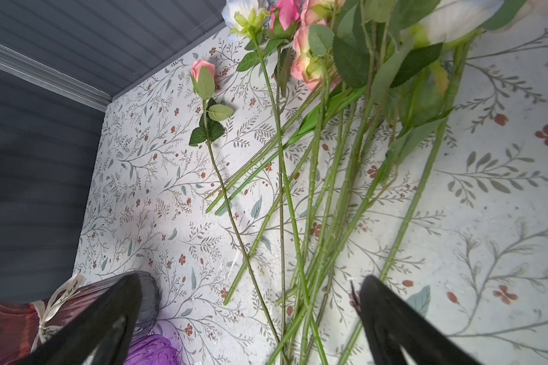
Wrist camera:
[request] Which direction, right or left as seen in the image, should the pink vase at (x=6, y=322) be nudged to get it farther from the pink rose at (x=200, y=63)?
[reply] Left.
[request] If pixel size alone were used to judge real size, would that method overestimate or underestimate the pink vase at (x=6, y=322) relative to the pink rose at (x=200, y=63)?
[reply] Overestimate.
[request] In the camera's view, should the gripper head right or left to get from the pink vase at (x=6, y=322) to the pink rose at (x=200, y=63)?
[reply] Right.
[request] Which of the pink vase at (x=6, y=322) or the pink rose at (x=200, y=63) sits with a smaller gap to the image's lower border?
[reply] The pink vase.
